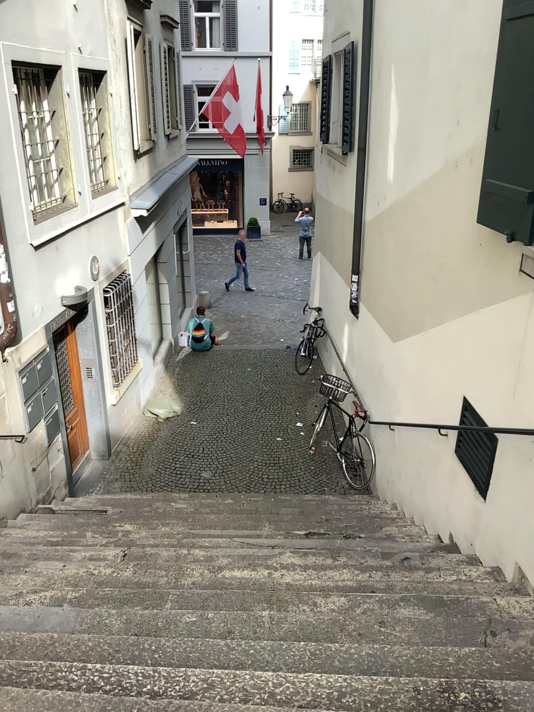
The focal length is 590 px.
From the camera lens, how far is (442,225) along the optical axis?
168 inches

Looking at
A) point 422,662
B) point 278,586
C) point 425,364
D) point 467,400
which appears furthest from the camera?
point 425,364

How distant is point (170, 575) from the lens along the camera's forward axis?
3324 mm

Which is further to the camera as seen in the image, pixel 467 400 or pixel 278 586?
pixel 467 400

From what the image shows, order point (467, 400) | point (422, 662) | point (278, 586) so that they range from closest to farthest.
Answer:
1. point (422, 662)
2. point (278, 586)
3. point (467, 400)

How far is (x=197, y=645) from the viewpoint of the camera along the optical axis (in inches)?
89.4

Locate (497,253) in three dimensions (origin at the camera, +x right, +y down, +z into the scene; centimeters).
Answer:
(139, -57, 355)

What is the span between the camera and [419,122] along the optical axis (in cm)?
428

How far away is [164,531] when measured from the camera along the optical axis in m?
4.57

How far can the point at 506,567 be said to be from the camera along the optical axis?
11.1 ft

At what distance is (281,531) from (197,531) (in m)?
0.65

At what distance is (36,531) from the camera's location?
455 cm

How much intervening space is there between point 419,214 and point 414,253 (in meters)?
0.32

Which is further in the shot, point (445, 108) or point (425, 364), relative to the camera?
point (425, 364)

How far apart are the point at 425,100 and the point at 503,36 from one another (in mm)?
1097

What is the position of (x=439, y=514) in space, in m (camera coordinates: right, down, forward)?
(1.32, 1.27, 4.51)

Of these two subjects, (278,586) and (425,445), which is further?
(425,445)

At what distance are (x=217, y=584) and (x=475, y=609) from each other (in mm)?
1297

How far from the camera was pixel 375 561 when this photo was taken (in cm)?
366

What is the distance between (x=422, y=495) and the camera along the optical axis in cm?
482

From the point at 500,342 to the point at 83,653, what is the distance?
2751 mm

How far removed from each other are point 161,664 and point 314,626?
692mm

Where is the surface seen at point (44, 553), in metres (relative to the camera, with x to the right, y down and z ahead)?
(-1.46, 1.35, 3.89)
